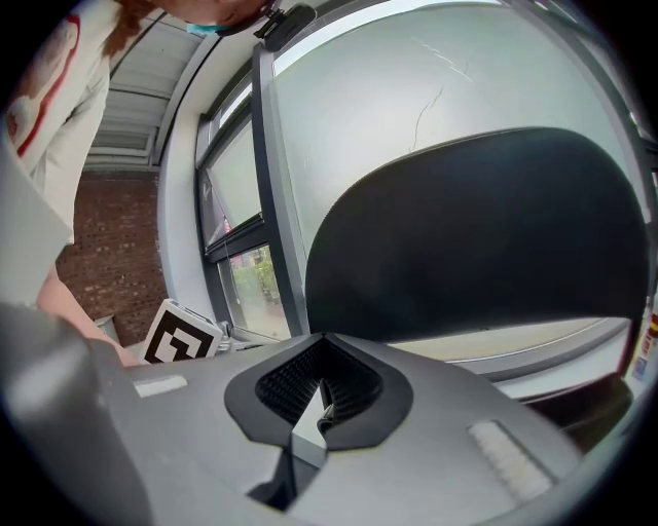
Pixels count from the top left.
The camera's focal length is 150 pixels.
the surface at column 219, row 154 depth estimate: 0.89 m
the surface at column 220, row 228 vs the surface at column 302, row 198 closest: the surface at column 302, row 198
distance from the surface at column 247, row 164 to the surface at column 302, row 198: 0.49 m
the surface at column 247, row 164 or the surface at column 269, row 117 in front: the surface at column 269, row 117
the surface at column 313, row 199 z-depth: 0.56 m
